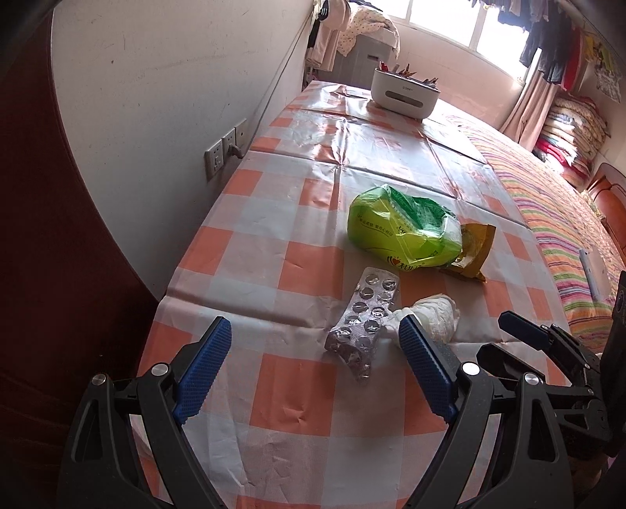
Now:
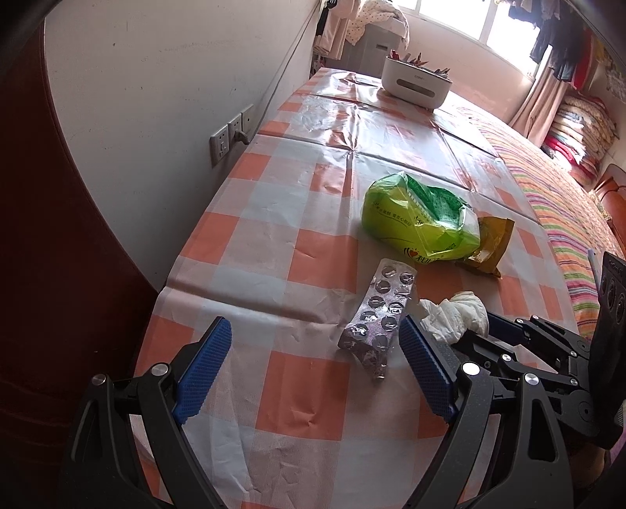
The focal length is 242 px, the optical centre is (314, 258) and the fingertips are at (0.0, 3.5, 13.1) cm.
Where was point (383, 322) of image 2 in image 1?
[365, 326]
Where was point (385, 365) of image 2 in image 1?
[369, 365]
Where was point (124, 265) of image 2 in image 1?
[126, 274]
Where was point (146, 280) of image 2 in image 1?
[147, 289]
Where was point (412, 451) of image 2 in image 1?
[399, 447]
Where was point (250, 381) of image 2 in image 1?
[245, 381]
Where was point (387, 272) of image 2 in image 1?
[370, 280]
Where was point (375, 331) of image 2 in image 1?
[358, 334]
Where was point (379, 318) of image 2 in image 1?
[362, 322]
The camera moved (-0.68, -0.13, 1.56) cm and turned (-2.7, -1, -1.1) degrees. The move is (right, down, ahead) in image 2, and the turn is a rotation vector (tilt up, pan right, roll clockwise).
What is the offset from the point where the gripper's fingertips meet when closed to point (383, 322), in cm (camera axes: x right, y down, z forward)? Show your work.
In image 1: (365, 326)
Lens distortion: too large to triangulate
Estimated depth: about 15.2 cm
Right of the camera: about 4.6 cm
Down from the camera: about 4.3 cm
From the fingertips = (right, down, depth) - fingertips = (4.6, 4.3, 15.2) - (0.0, 3.5, 13.1) = (4.6, 0.8, 2.1) cm
Between the fingers? no
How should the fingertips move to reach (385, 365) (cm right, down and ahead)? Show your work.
In image 1: (369, 365)
Lens distortion: too large to triangulate
Estimated depth: about 14.3 cm
Right of the camera: about 4.7 cm
Down from the camera: about 7.0 cm
From the fingertips = (right, down, depth) - fingertips = (4.7, 7.0, 14.3) - (0.0, 3.5, 13.1) = (4.7, 3.5, 1.2) cm
Between the fingers? no
